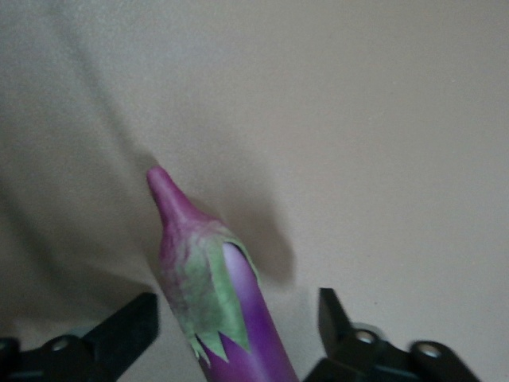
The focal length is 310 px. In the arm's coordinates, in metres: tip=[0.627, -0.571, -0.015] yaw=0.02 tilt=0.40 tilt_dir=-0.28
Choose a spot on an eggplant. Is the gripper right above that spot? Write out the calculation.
Eggplant: pixel (238, 318)
Going straight down, the gripper lands at: (237, 311)
Offset right in the image ≈ -0.013 m
Offset up in the image ≈ 0.023 m, after correcting for the viewing angle (in raw pixels, the point is below the landing spot)
Image right, in the arm's axes = (cos(yaw), sin(yaw)) = (cos(0.02), sin(0.02)) = (1.000, 0.020)
Image up, in the arm's axes = (-sin(yaw), cos(yaw)) = (-0.020, 1.000)
Move = offset right · image right + offset up · image up = -0.013 · (1.000, 0.020) + 0.023 · (-0.020, 1.000) = (-0.013, 0.023) m
Goal = tip + move = (0.627, -0.571) + (-0.013, 0.023) = (0.614, -0.548) m
Length of the move = √((-0.013)² + 0.023²) = 0.026 m
Lined up (within 0.02 m)? 0.026 ≥ 0.02, so no
